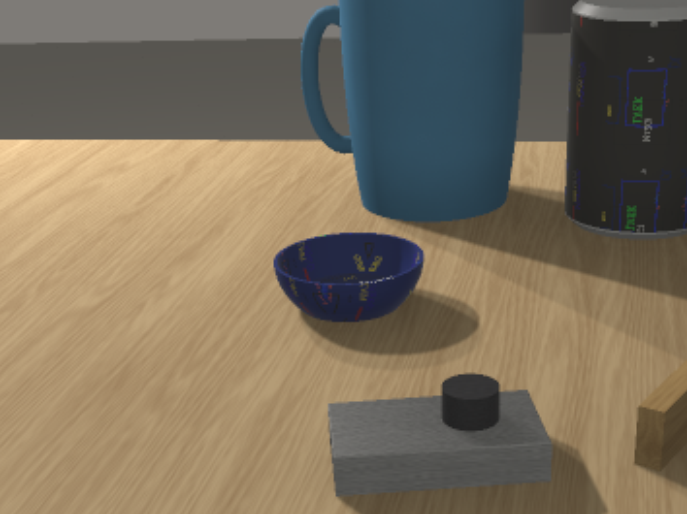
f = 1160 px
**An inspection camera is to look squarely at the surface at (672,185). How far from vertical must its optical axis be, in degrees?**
around 90 deg

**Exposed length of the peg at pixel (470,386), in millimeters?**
around 12 mm

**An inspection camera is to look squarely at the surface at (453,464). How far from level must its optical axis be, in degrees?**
around 0 deg

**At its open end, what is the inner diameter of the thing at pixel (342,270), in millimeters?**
around 63 mm

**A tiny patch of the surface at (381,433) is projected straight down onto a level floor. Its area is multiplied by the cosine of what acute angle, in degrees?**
around 0 deg

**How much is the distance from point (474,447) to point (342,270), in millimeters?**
around 191 mm

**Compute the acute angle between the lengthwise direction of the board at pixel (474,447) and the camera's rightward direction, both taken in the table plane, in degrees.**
around 4 deg

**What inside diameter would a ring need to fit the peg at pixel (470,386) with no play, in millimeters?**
around 19 mm

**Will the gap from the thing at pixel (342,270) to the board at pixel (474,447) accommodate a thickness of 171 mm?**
no

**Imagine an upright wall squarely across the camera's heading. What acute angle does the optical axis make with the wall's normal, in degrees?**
around 20 deg

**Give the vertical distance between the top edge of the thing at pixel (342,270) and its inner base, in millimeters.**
around 17 mm

